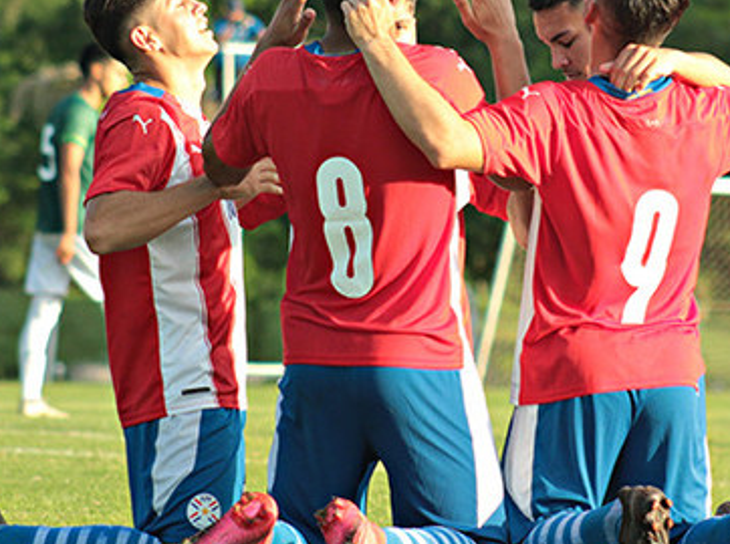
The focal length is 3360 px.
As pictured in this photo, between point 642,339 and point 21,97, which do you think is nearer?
point 642,339

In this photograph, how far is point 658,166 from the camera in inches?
363

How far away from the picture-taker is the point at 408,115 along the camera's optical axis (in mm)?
8418

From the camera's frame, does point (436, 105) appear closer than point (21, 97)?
Yes

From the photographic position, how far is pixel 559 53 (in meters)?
11.0

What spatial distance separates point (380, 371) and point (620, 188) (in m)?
0.89

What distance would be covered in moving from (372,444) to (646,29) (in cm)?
139

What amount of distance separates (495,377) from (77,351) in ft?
45.4

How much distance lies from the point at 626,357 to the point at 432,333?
544 millimetres

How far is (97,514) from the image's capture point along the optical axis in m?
12.7

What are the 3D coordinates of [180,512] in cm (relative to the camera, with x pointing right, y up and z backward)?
(-52, -67, -942)

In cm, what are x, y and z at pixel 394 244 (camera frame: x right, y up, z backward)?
(8, 7, -887)

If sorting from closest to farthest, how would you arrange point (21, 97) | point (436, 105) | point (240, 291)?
1. point (436, 105)
2. point (240, 291)
3. point (21, 97)

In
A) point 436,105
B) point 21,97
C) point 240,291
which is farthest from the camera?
point 21,97

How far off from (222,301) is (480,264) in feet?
220

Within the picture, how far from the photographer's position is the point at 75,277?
79.1 feet

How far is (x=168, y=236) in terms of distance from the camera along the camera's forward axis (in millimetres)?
9696

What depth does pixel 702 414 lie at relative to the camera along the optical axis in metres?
9.49

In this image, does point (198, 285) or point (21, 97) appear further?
point (21, 97)

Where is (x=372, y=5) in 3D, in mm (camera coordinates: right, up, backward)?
(18, 674, -8464)

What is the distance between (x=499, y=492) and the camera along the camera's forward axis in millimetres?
9275

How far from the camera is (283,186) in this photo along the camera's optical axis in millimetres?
9201

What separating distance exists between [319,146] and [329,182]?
0.10 meters
